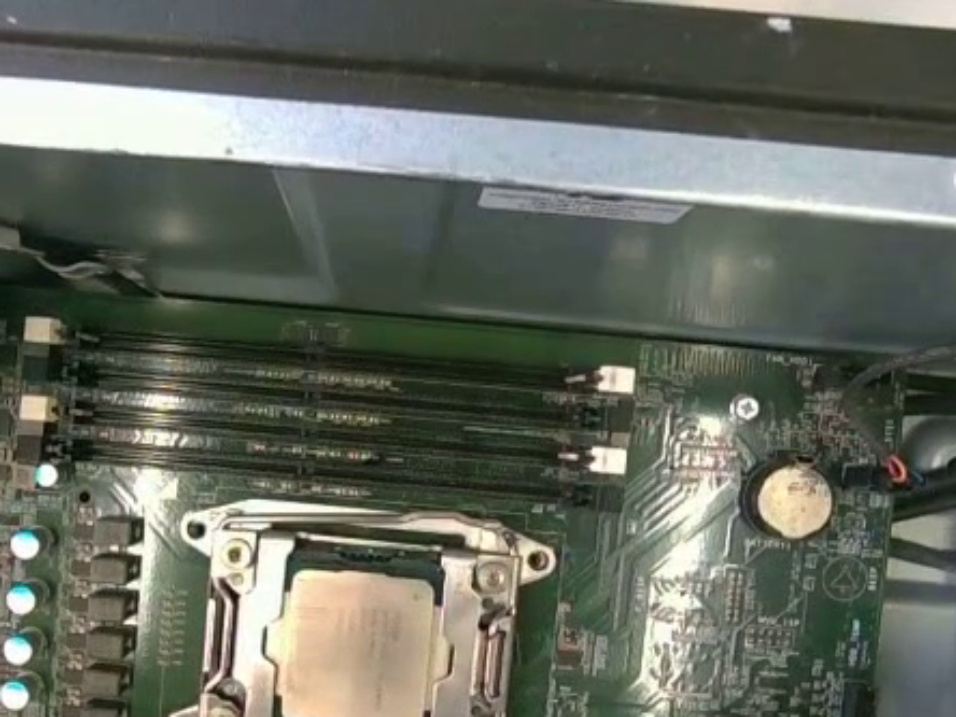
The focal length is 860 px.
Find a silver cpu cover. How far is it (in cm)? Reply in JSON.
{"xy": [360, 644], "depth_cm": 22.8}
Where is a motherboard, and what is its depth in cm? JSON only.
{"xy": [203, 558], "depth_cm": 23.6}
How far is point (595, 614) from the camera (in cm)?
23.5
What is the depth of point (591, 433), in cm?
22.5
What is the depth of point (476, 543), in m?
0.232
